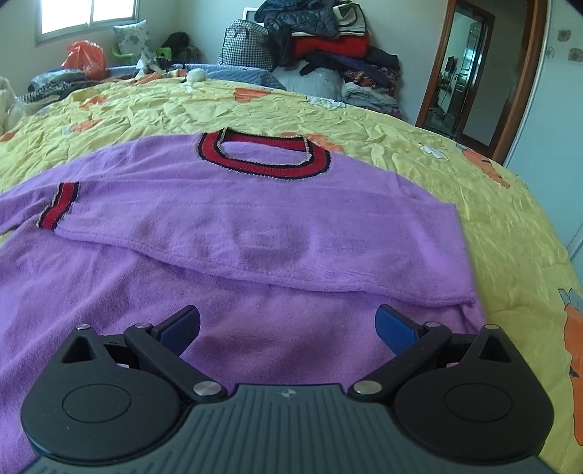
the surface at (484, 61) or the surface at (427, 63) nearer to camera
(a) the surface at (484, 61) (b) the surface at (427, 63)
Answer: b
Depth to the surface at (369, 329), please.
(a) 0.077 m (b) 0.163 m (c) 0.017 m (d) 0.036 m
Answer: b
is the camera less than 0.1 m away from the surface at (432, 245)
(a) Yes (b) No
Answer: b
